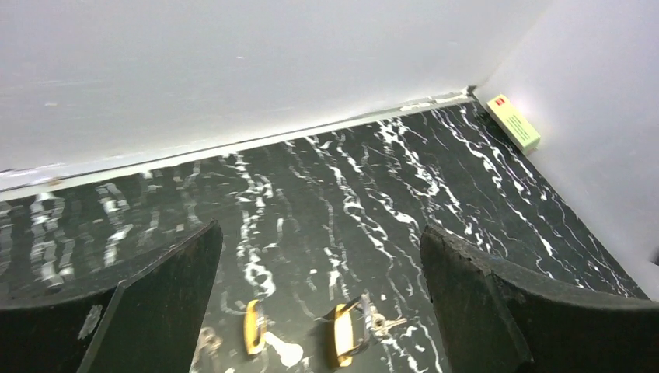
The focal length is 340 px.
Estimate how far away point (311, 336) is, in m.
0.361
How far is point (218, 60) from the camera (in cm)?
37.4
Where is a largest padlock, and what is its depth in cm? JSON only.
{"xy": [343, 335], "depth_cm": 32.8}
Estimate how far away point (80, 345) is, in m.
0.070
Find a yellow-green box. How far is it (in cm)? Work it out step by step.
Position in the image: (513, 121)
Edges: (492, 99), (535, 148)
Apparent span = √((535 − 492)² + (148 − 99)²) = 65 px
True span ≈ 12.1 cm
Depth = focal length × true span / apparent span = 340 × 12.1 / 65 = 63.3 cm
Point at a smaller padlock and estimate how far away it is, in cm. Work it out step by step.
Position in the image: (252, 327)
Edges: (255, 299), (255, 354)
Apparent span = 354 − 299 = 55 px
True span ≈ 5.3 cm
Depth = focal length × true span / apparent span = 340 × 5.3 / 55 = 32.8 cm
